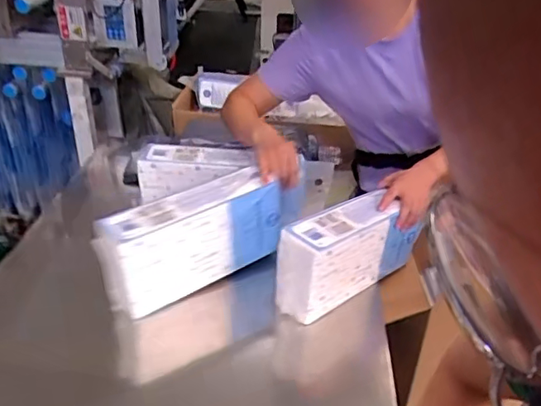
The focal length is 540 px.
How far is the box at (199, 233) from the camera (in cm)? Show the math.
Edges: (103, 274), (282, 211)
Real span ≈ 34.3 cm
Span in the image = √((282 − 103)² + (274 − 211)²) = 190 px
Distance from the camera = focal length × real span ÷ span in the image = 540 × 34.3 ÷ 190 = 97.5 cm
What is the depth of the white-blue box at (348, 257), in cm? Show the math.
Edges: (279, 311), (420, 222)
Real span ≈ 31.4 cm
Span in the image = √((420 − 279)² + (311 − 222)²) = 167 px
Distance from the camera = focal length × real span ÷ span in the image = 540 × 31.4 ÷ 167 = 101.5 cm
